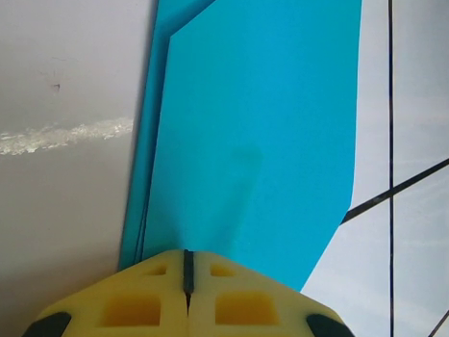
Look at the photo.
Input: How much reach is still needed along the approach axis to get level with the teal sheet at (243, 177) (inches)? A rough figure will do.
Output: Moving straight along its axis, the tool tip reaches the level of the teal sheet at (243, 177) after 1 in.
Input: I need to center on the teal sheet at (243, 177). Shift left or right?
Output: To bring the tool in line with the teal sheet at (243, 177), nudge it right.
